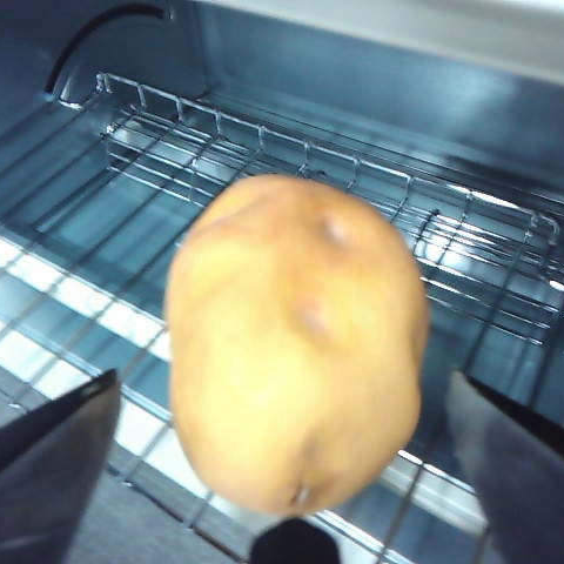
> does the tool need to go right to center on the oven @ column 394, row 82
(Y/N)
Y
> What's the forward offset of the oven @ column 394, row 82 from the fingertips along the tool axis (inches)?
8.2 in.
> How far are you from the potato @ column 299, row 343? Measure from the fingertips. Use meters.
0.028 m in a straight line.
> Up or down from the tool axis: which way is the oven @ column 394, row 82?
Move up.
